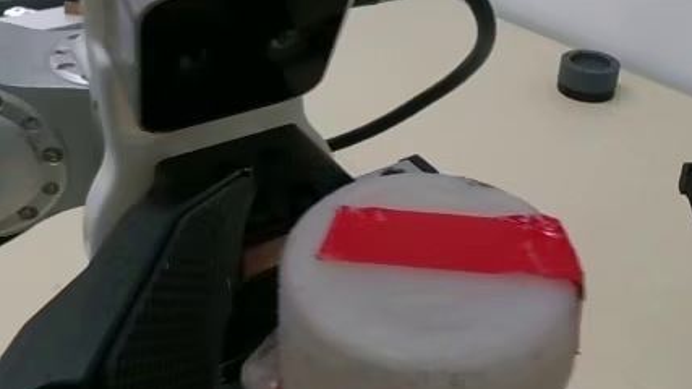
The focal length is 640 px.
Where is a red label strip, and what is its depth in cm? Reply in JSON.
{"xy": [368, 235], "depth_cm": 8.8}
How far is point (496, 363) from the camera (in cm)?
7.6
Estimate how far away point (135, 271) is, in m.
0.068
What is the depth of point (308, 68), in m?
0.136
